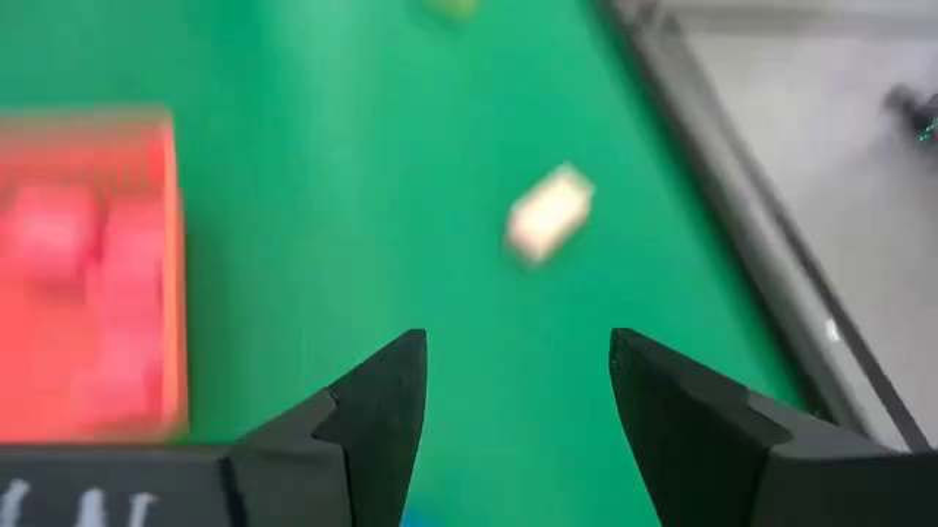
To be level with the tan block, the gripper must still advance 8 inches.
